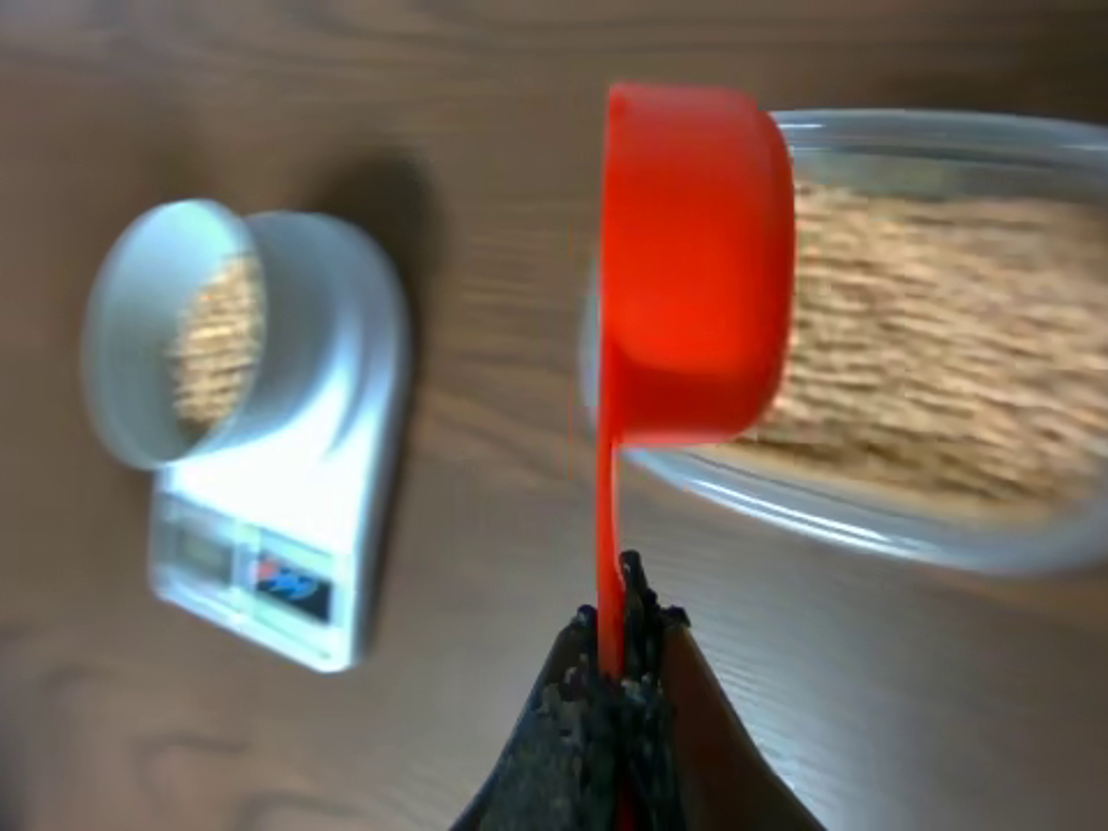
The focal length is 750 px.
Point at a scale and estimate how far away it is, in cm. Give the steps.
Pixel: (268, 495)
Edges: (203, 616), (271, 213)
Size in the image = sqrt((271 - 203)^2 + (616 - 213)^2) = 409 px
True size: about 22.2 cm
Depth = focal length * true size / size in the image = 750 * 22.2 / 409 = 40.7 cm
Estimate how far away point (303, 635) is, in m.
0.373
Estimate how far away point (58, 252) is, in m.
0.533
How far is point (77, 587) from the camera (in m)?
0.493
